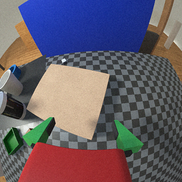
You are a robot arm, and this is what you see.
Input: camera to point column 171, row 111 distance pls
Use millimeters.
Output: Around 195 mm.
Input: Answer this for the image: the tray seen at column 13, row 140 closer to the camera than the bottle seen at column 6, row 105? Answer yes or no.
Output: No.
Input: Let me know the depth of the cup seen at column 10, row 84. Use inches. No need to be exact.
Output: Around 8 in.
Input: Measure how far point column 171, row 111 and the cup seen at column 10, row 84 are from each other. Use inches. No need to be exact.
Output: Around 24 in.
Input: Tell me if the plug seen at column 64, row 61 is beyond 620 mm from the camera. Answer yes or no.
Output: No.
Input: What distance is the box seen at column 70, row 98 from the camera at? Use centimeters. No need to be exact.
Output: Around 20 cm.
